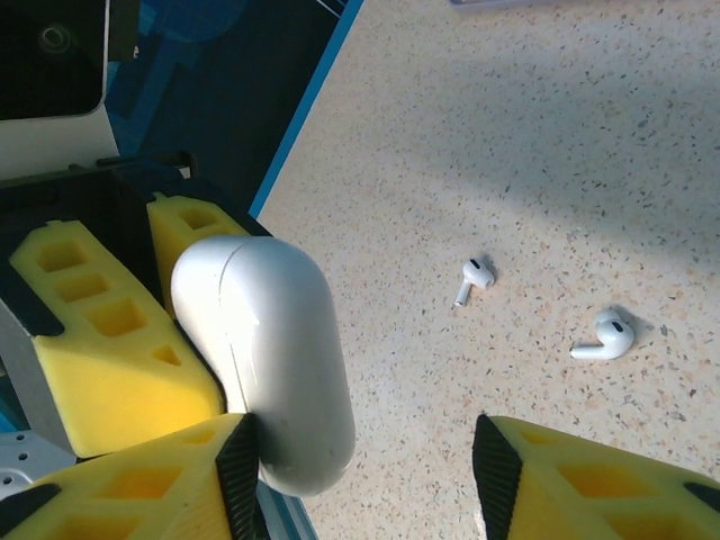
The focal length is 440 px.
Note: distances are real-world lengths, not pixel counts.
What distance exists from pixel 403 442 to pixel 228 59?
1.842 ft

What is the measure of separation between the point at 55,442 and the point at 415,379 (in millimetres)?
236

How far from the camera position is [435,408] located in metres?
0.289

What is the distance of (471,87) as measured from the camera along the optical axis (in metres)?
0.364

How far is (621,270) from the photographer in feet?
0.748

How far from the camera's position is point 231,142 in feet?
2.142

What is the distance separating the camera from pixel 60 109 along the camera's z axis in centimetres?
12.2

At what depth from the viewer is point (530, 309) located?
0.855 ft

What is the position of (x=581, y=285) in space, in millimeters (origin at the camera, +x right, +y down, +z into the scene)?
(121, 6, 242)

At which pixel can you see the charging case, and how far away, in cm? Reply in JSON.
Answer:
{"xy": [264, 360], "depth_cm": 8.2}

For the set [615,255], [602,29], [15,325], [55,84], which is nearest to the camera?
[15,325]

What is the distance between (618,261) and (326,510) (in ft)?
0.885

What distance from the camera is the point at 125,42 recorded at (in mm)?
131

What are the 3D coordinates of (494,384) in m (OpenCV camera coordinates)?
(0.079, 0.066, 0.263)

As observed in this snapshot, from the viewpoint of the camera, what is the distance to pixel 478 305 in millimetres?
291

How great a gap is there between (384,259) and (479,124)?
0.436 feet

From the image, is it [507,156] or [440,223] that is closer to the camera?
[507,156]

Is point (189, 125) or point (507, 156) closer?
point (507, 156)
